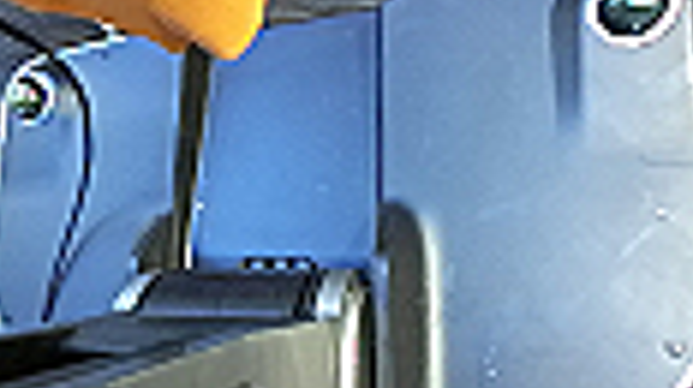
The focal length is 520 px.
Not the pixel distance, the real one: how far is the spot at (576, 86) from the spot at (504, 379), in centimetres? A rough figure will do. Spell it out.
Twenty-one centimetres.
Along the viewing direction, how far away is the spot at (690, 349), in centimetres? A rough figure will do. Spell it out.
Thirty-five centimetres.
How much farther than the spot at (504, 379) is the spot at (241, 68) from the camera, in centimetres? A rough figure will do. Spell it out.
Sixteen centimetres.
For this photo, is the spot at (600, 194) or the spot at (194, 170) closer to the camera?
The spot at (600, 194).
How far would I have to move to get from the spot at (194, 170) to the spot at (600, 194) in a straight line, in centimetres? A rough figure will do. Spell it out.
Thirty-four centimetres.
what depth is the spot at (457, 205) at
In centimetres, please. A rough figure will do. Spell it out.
Forty centimetres.
